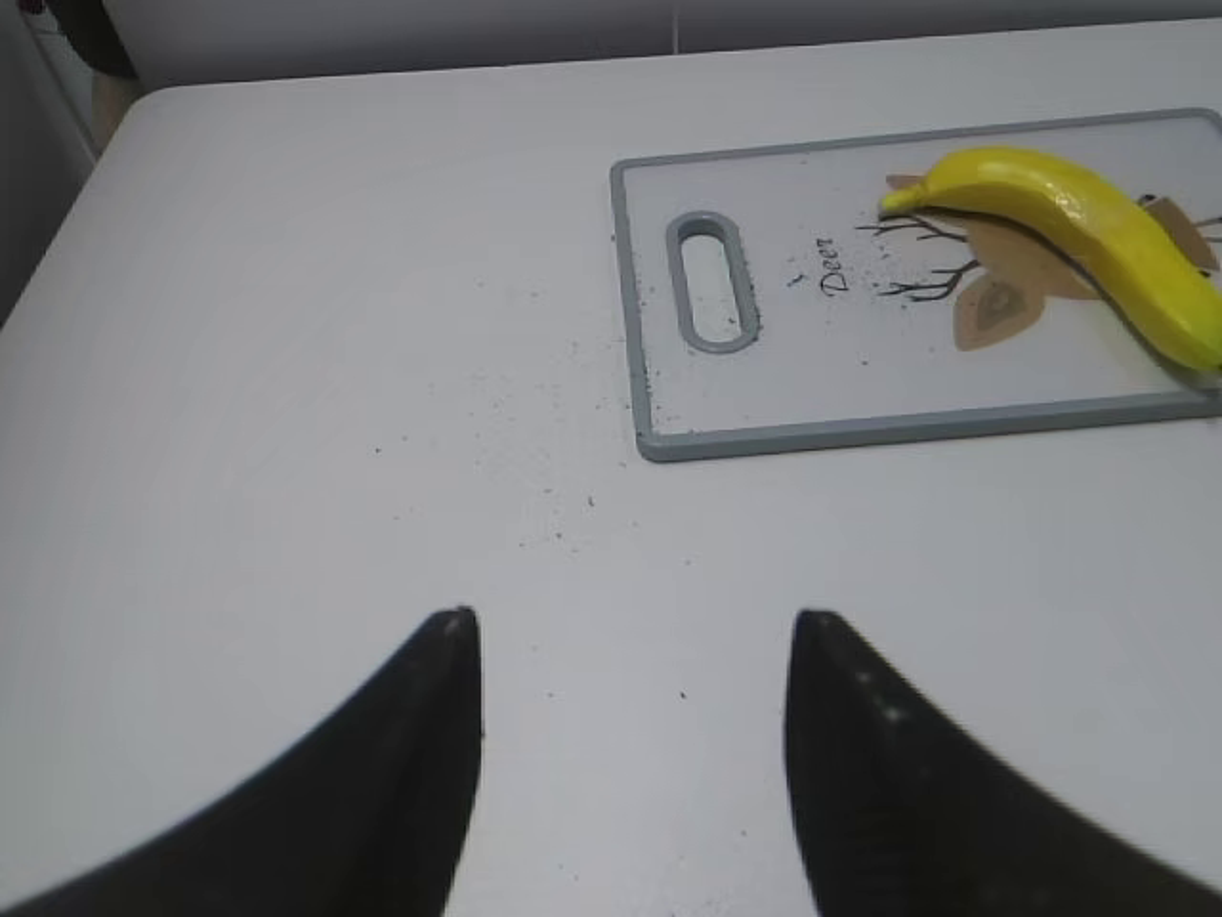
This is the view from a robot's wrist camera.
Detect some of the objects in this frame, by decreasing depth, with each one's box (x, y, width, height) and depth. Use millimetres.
1. yellow banana: [880, 147, 342, 224], 464 mm
2. gray cutting board: [611, 109, 611, 351], 460 mm

